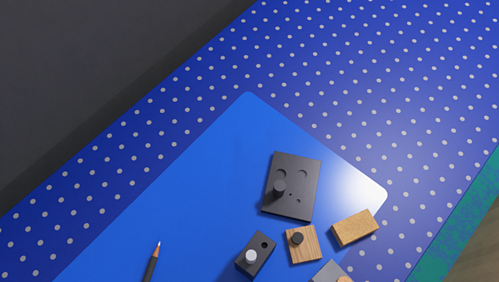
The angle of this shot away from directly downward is 26°.
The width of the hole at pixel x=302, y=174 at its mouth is 2 cm.
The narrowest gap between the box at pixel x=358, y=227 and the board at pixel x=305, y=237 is 3 cm.
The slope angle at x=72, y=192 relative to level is 0°.
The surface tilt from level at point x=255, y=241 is 0°.
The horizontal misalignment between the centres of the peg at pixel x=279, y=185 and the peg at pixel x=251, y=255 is 15 cm.
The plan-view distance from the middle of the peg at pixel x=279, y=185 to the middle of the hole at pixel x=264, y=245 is 12 cm.
